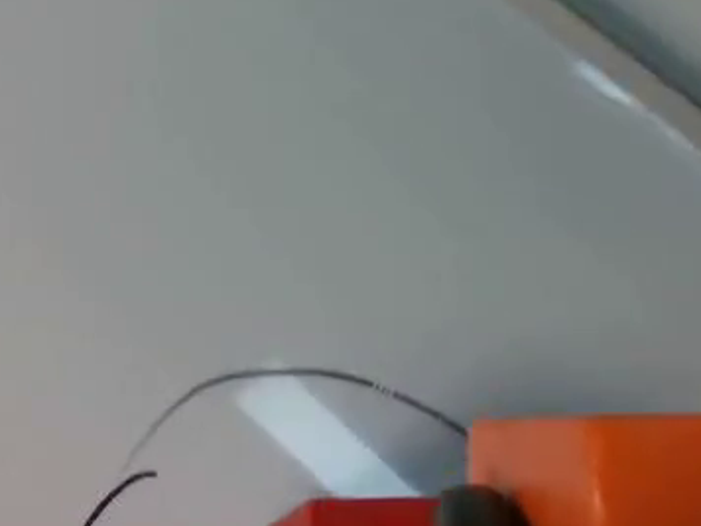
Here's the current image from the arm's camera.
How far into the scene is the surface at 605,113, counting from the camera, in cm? 34
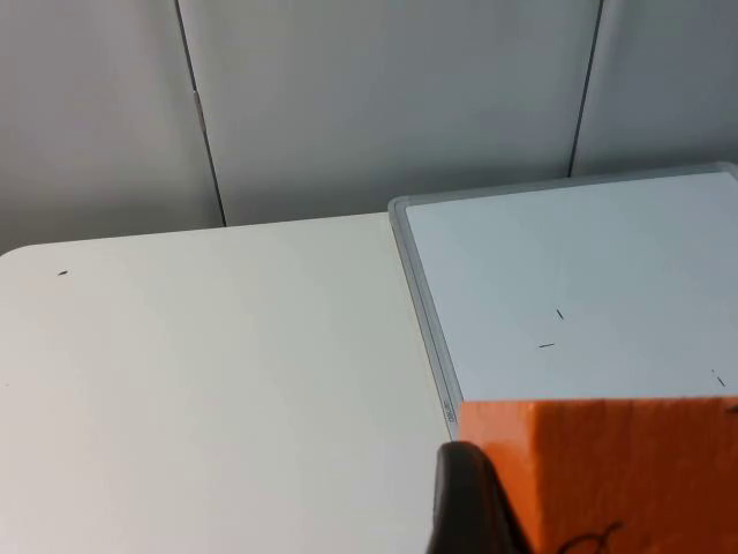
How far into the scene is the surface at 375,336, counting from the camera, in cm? 63
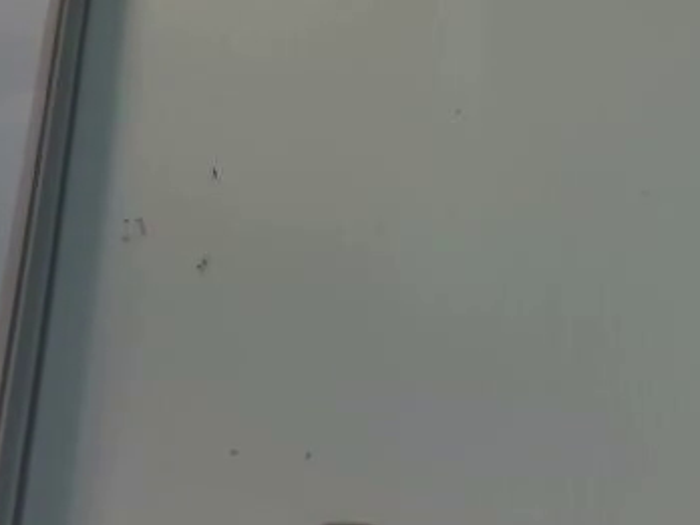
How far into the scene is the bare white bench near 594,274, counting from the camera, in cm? 49
